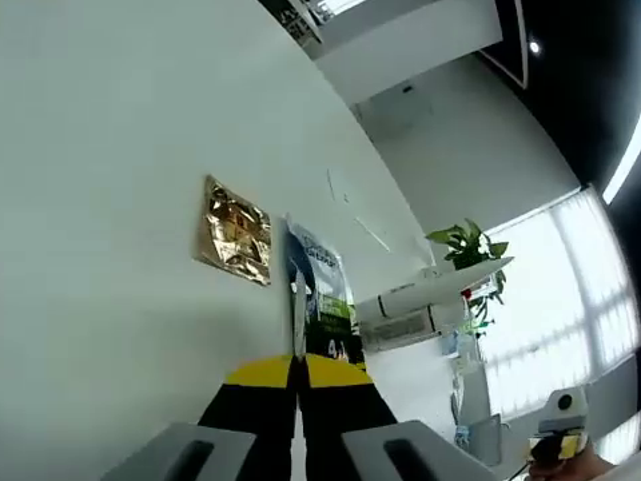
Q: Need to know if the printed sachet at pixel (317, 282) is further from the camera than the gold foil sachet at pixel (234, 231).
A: Yep.
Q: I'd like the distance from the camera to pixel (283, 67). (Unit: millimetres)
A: 428 millimetres.
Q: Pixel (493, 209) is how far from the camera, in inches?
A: 90.2 inches.
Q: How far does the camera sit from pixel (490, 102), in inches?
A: 99.4 inches.
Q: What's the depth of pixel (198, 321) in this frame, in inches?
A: 5.0 inches.
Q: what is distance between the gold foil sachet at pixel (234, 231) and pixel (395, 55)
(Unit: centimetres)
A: 268.9 centimetres.
